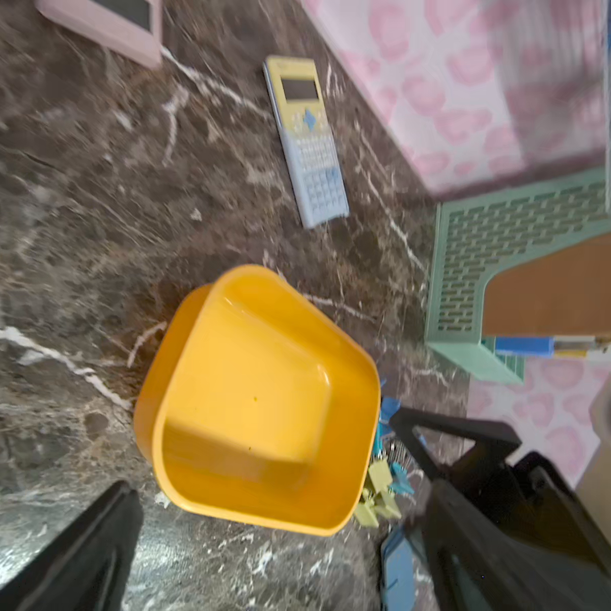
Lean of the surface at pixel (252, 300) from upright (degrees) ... 11°
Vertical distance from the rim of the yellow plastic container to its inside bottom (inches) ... 2.6in
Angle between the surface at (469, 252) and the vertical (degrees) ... 4°
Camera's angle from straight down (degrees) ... 48°
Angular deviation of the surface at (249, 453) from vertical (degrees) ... 89°
